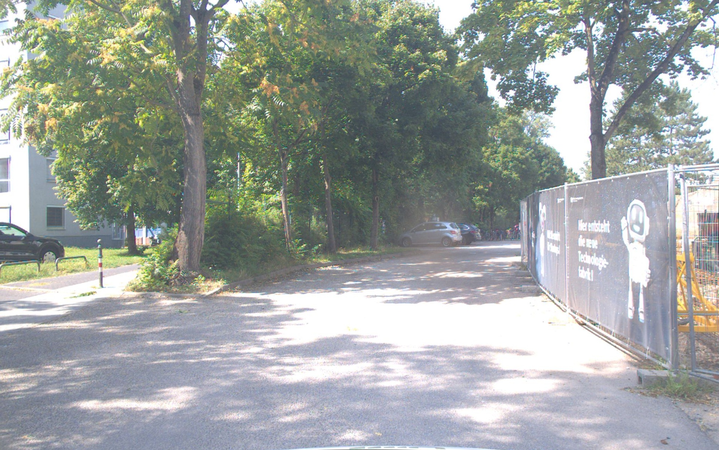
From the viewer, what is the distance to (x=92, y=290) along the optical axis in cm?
1314

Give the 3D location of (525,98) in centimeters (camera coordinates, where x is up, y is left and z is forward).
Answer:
(339, -465, 1755)

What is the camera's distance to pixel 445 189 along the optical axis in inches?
1767

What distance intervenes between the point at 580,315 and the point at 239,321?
509cm

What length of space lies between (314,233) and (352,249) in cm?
281

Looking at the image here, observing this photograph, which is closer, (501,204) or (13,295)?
(13,295)

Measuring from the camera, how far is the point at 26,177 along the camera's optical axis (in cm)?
3945

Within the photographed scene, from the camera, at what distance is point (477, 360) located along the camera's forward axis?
674cm

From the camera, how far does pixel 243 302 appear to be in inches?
455

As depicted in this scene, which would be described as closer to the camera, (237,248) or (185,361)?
(185,361)

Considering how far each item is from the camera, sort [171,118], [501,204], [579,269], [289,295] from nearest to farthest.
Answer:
[579,269]
[289,295]
[171,118]
[501,204]

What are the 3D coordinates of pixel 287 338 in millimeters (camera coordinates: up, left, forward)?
(-1508, 1049, 8167)

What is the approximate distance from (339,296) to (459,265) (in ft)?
26.6

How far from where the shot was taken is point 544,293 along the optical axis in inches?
475

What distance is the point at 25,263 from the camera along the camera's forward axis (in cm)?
1584

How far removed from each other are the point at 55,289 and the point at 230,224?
4.34 meters

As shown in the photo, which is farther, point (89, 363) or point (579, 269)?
point (579, 269)

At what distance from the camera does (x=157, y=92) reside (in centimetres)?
1474

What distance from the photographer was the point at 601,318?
25.8 ft

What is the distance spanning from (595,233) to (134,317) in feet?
23.5

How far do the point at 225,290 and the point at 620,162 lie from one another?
6555cm

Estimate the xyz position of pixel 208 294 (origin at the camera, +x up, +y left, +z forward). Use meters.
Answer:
(-1.39, 3.12, 12.04)

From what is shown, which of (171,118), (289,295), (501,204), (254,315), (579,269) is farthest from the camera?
(501,204)
